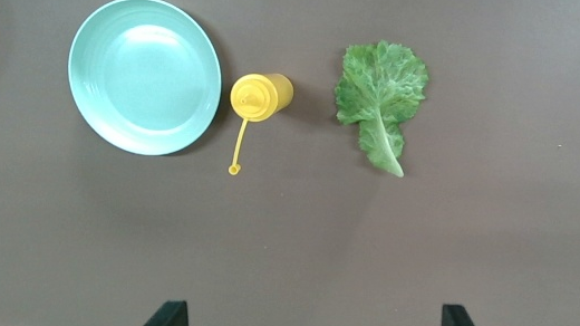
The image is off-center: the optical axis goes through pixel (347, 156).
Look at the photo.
(1) In millimetres, what are the coordinates of the green lettuce leaf in a camera-aligned frame (x right, y up, z backward) whose origin is the gripper's fingertip point?
Solution: (56, 155, -384)
(2) Using camera axes x right, y up, z backward, what displacement in millimetres would take the gripper's fingertips to the yellow squeeze bottle?
Solution: (-75, 119, -257)
